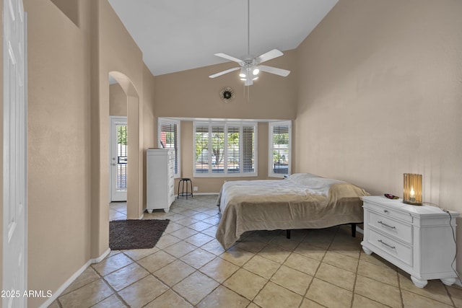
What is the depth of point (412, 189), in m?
2.266
